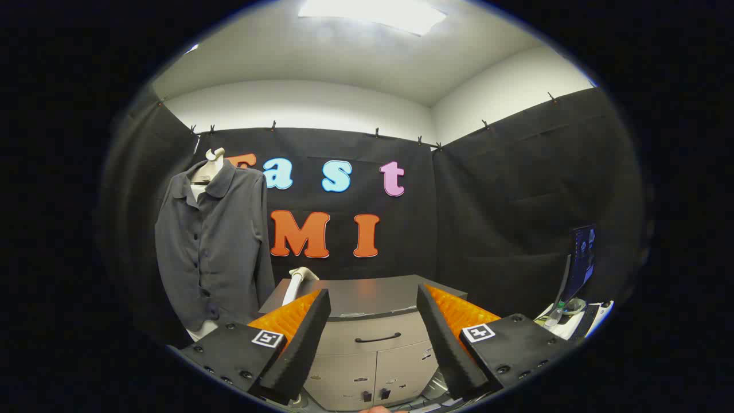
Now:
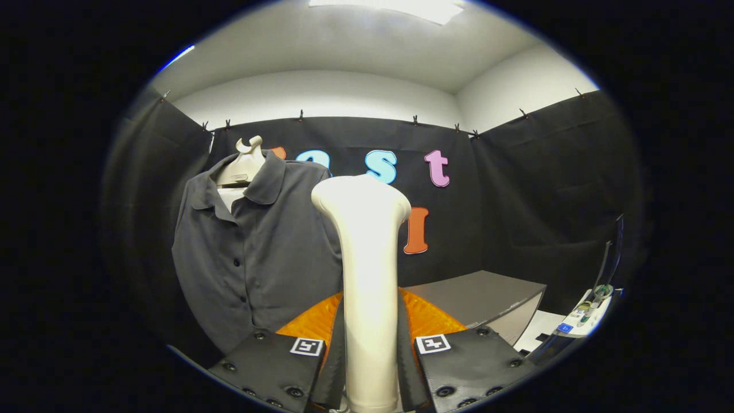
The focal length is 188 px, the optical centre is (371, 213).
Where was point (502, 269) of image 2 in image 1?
[456, 277]
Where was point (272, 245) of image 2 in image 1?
[218, 226]
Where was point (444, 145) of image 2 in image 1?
[402, 157]
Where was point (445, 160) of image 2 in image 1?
[401, 171]
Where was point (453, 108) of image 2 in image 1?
[426, 121]
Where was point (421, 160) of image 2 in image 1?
[376, 171]
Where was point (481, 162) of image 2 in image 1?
[439, 173]
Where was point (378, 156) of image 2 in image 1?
[335, 166]
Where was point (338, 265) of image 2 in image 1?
[257, 244]
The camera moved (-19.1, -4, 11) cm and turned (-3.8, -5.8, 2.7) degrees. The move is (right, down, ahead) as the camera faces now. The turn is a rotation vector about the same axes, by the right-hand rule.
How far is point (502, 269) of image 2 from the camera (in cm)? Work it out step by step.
Match in image 1: (456, 277)
Lens distortion: too large to triangulate
Depth by eye ≈ 110.0 cm
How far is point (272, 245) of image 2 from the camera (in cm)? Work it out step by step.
Match in image 1: (218, 226)
Lens distortion: too large to triangulate
Depth by eye ≈ 33.9 cm
